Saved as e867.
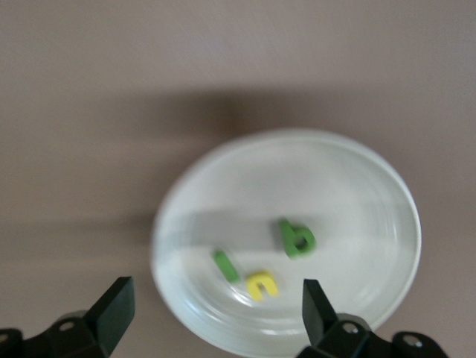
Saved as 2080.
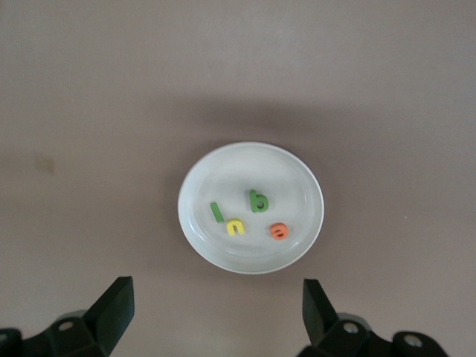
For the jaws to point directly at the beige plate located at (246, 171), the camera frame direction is up.
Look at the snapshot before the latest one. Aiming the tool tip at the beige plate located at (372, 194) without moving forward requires 109 mm to the right and 43 mm up.
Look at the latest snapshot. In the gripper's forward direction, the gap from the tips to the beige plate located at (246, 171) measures 237 mm.
